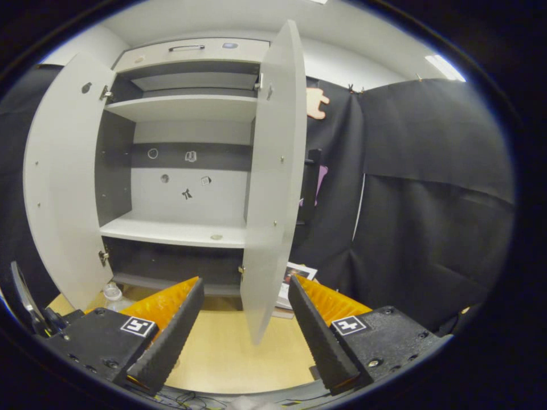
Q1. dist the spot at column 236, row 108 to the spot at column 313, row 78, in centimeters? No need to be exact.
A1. 91 cm

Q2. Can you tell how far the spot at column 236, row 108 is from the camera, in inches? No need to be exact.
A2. 19 in

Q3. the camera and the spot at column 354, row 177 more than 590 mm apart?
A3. Yes

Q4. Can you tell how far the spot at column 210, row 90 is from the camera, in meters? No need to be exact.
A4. 0.58 m

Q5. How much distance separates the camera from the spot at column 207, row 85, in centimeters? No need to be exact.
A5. 54 cm

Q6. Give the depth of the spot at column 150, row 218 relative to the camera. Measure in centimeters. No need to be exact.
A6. 57 cm

